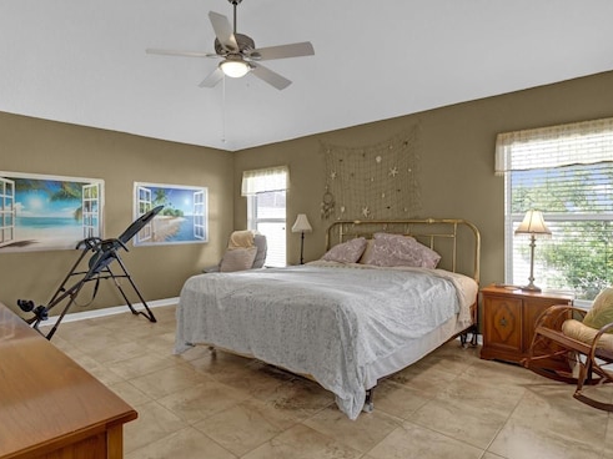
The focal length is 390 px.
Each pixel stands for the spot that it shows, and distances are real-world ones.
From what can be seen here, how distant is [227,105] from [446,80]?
263 cm

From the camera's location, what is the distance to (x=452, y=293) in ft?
11.6

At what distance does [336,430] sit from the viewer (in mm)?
2384

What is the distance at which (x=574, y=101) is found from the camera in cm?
356

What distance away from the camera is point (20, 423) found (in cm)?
81

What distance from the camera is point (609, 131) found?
10.9 feet

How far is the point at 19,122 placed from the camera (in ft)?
15.1

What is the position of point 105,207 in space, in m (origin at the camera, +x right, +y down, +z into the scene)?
(-2.72, -0.30, 5.31)

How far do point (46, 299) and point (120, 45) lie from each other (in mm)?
3248

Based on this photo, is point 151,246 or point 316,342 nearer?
point 316,342

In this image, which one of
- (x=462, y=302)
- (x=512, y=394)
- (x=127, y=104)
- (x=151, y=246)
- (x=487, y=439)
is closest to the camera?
(x=487, y=439)

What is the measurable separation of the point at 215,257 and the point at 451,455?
5.13 meters

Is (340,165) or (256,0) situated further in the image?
(340,165)

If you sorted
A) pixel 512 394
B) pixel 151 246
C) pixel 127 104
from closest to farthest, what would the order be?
1. pixel 512 394
2. pixel 127 104
3. pixel 151 246

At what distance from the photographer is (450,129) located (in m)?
4.33

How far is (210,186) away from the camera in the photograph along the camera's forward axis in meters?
6.51

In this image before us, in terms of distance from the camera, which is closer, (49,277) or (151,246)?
(49,277)

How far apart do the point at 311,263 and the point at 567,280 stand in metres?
2.62

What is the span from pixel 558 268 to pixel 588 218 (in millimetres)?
519

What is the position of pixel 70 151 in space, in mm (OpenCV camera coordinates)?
(-3006, -996, 4987)

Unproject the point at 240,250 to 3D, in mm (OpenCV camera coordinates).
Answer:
(-926, 285, 5499)

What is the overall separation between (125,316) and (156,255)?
1011mm

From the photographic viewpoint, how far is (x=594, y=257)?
3517mm
